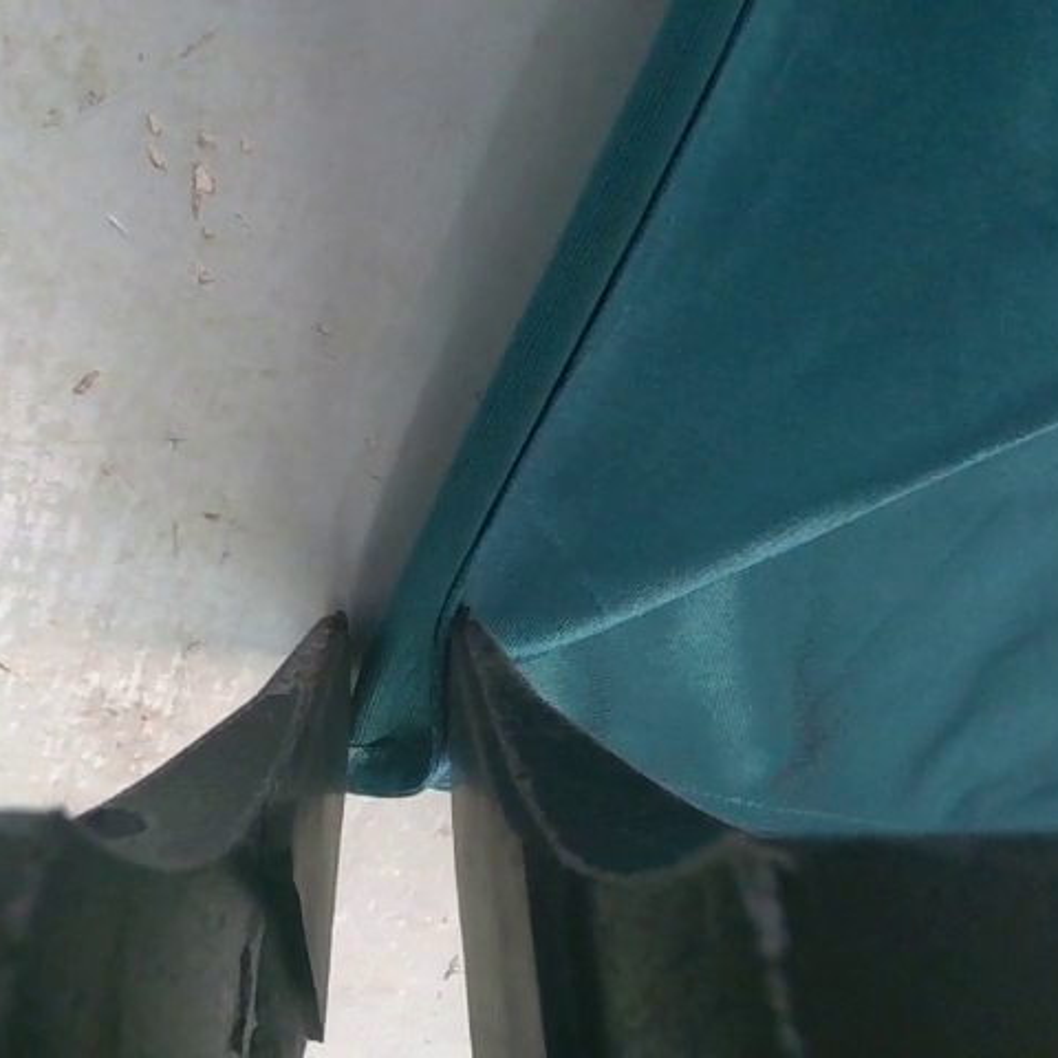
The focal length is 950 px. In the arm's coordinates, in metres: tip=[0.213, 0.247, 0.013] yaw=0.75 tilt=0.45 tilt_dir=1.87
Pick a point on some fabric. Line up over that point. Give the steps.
Fabric: at (882, 523)
Where the gripper would land: (393, 628)
Gap right in the picture ≈ 0.087 m
Gap up in the picture ≈ 0.009 m
Picture right, in the arm's axes = (cos(yaw), sin(yaw)) = (cos(0.75), sin(0.75)) = (0.732, 0.682)
Picture up, in the arm's axes = (-sin(yaw), cos(yaw)) = (-0.682, 0.732)
Move = gap right × picture right + gap up × picture up = 0.087 × (0.732, 0.682) + 0.009 × (-0.682, 0.732) = (0.058, 0.066) m
Target = tip + move = (0.213, 0.247) + (0.058, 0.066) = (0.271, 0.313) m
Distance to move = √(0.058² + 0.066²) = 0.088 m
Lined up before the move (within 0.02 m)? 0.088 ≥ 0.02, so no
